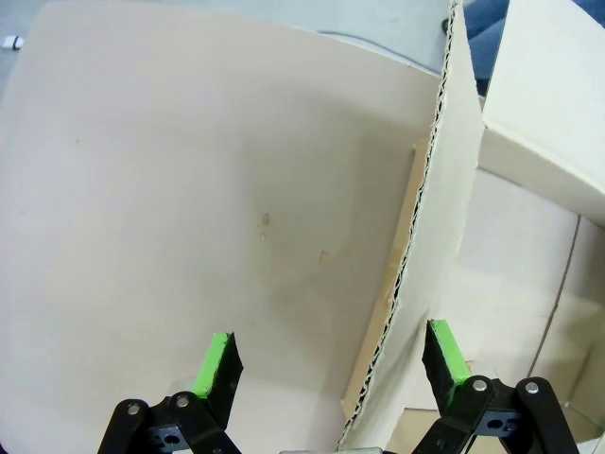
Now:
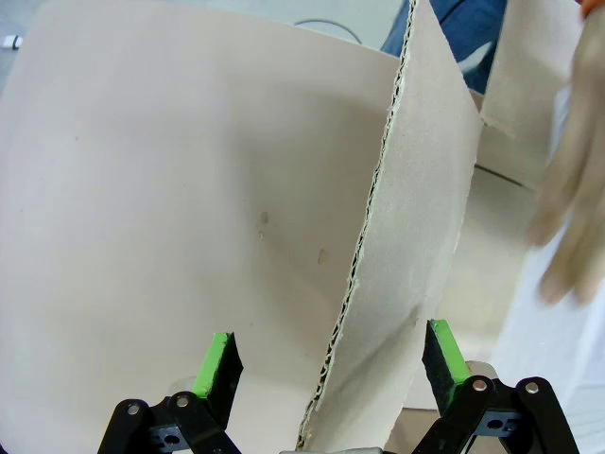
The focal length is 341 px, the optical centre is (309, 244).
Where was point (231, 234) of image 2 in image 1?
[231, 235]
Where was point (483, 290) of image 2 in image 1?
[482, 293]
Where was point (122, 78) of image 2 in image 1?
[124, 79]
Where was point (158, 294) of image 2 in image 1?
[158, 295]
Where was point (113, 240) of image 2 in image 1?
[114, 240]
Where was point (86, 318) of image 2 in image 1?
[86, 318]
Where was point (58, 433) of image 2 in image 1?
[57, 432]
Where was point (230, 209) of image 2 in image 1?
[231, 210]
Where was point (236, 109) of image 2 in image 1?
[238, 110]
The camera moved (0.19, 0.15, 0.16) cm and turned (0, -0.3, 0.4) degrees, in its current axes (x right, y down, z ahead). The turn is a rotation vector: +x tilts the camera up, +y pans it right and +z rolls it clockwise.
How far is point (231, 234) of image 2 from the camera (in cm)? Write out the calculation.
Match in image 1: (231, 235)
Lens distortion: small
Corrected for the turn = (231, 235) rotated by (0, 0.3, -0.4) degrees = (233, 236)
Disparity in x = 233 - 231 = 2 px, too small to triangulate
Depth by eye ~ 27.6 cm
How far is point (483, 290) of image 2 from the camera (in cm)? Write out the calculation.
Match in image 1: (482, 293)
Lens distortion: too large to triangulate
Depth by eye ~ 30.9 cm
